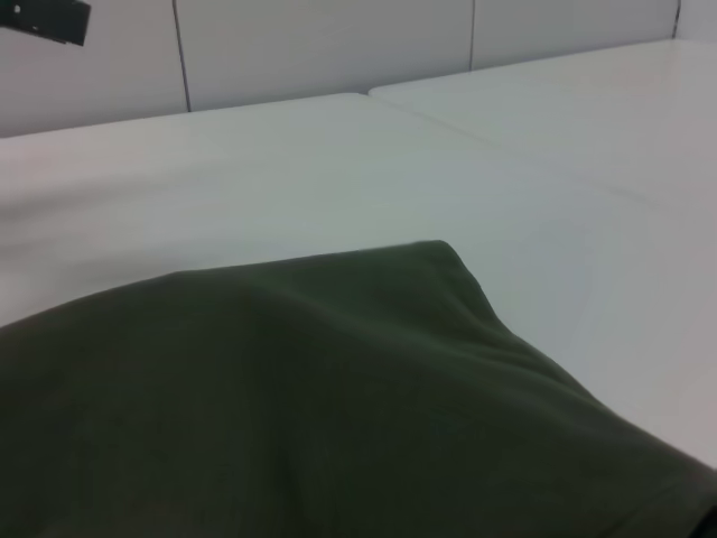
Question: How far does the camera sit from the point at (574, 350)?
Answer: 0.327 m

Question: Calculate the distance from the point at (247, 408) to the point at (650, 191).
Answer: 0.376 m

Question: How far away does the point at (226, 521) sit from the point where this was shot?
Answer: 0.235 m

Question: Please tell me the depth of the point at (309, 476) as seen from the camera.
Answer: 0.247 m

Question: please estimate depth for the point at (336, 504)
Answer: 0.237 m

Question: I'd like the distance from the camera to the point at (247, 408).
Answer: 0.274 m

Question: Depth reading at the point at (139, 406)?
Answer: 0.278 m

